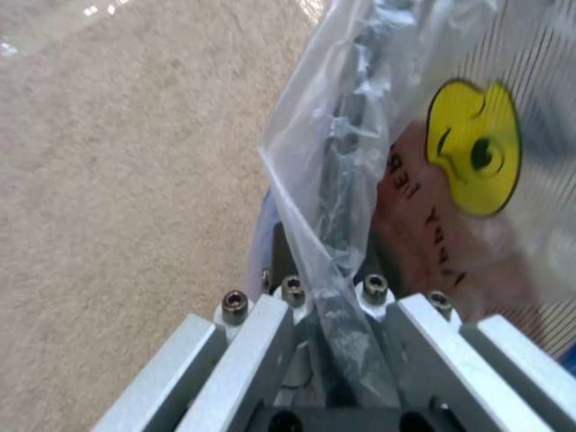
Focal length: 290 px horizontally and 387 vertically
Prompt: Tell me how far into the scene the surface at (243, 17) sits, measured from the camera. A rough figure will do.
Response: 45 cm.

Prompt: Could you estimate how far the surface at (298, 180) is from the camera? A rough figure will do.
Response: 11 cm.

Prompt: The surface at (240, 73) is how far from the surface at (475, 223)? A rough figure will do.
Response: 33 cm.

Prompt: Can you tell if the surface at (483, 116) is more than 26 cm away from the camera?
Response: No.

